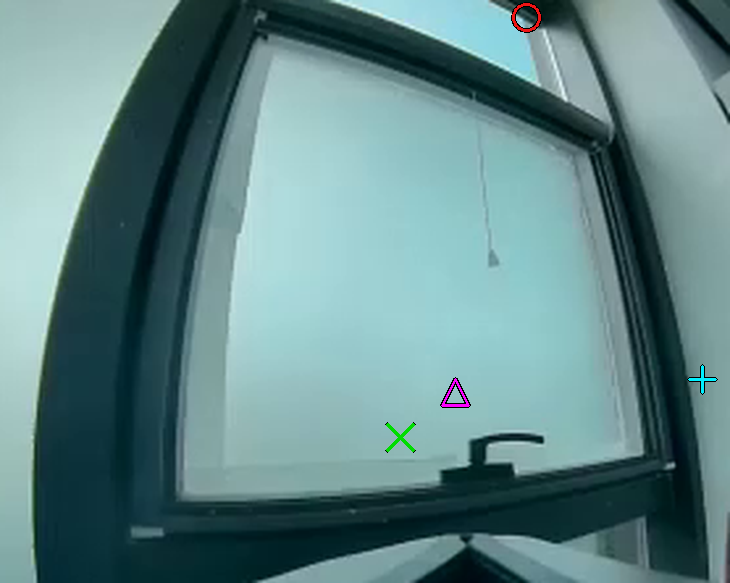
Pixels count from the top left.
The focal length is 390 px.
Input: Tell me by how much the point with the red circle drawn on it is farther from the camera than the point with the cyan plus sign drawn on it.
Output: 551 millimeters farther.
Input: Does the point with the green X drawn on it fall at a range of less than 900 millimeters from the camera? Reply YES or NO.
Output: YES.
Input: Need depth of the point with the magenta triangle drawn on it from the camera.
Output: Depth: 578 millimeters.
